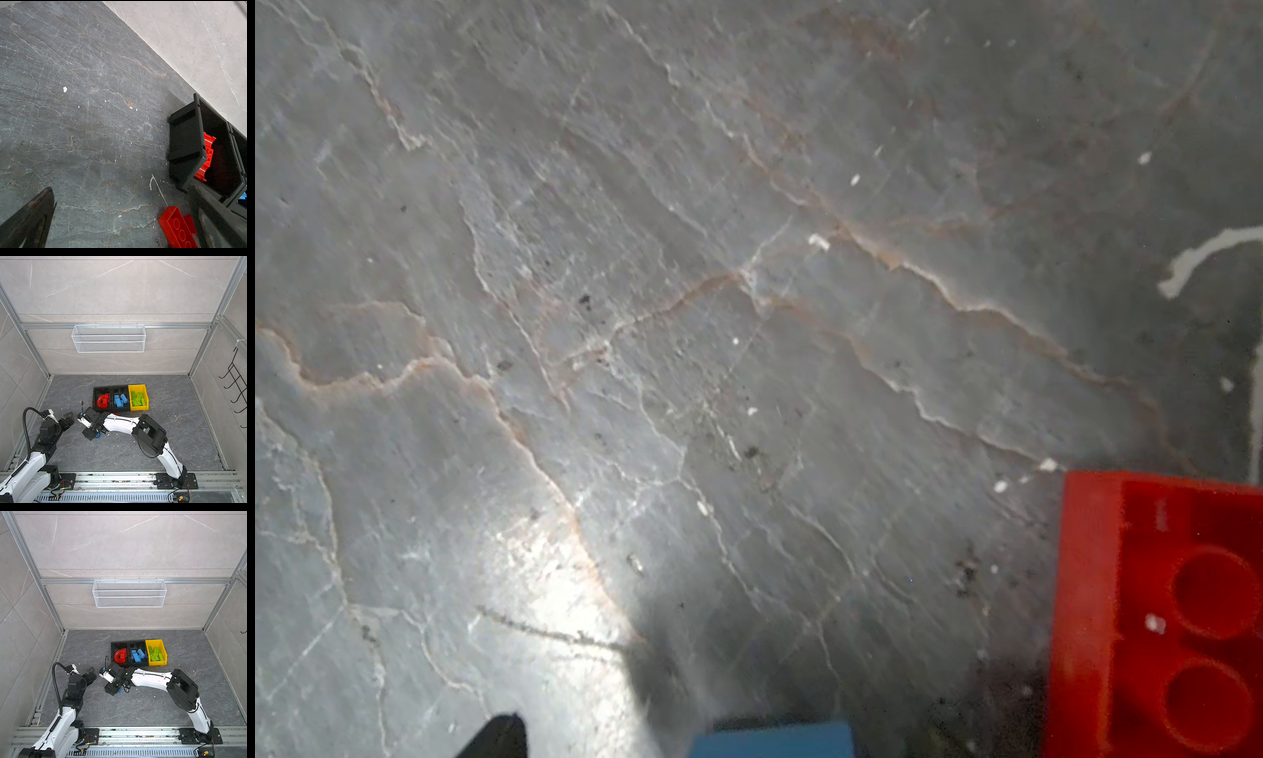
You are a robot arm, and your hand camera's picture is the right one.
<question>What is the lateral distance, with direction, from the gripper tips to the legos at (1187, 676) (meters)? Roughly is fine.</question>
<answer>0.08 m right</answer>
